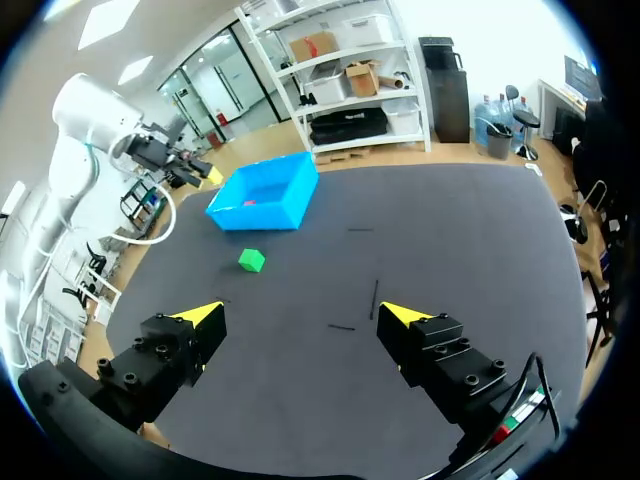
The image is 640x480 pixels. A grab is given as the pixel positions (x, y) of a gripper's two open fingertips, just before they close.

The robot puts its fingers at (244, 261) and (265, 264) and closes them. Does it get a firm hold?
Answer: Yes

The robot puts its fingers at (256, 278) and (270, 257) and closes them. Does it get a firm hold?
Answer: No

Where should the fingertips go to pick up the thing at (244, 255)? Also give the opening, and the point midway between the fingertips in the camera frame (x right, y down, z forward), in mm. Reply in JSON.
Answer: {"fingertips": [[245, 280], [263, 246]], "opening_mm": 77, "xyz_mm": [-99, 55, 378]}

